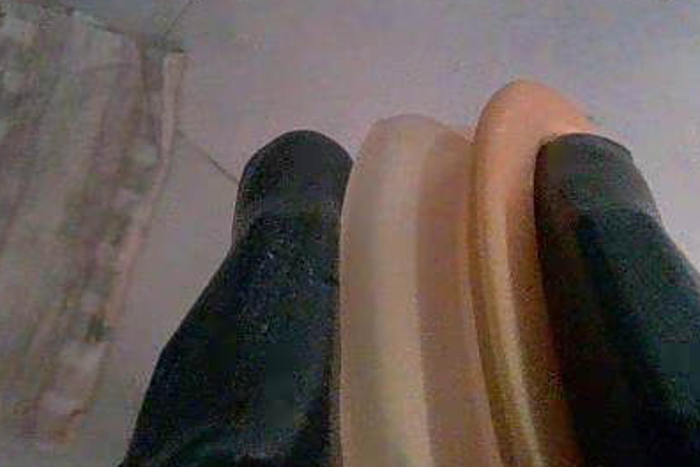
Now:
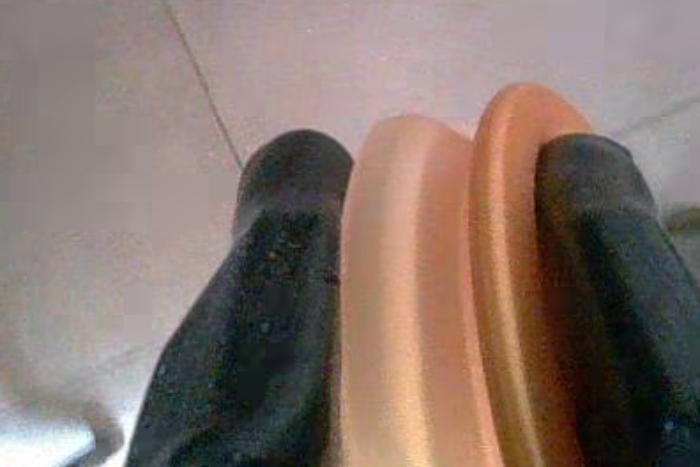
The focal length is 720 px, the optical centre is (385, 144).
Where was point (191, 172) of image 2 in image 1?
hidden
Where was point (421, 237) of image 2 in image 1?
moved
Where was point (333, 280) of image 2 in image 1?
on the gripper
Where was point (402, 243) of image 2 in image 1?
moved
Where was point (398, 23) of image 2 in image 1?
hidden
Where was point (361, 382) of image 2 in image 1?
moved
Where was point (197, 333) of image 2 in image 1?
on the gripper
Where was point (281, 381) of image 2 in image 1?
on the gripper
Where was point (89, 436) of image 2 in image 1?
out of view
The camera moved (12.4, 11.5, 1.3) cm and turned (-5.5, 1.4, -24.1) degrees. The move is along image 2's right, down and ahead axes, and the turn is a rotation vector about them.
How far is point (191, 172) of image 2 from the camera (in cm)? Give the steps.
In image 1: hidden, so can't triangulate
Depth by eye ≈ 68.3 cm
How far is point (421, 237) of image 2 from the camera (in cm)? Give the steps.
In image 1: it moved, so can't triangulate
Depth by eye ≈ 9.0 cm
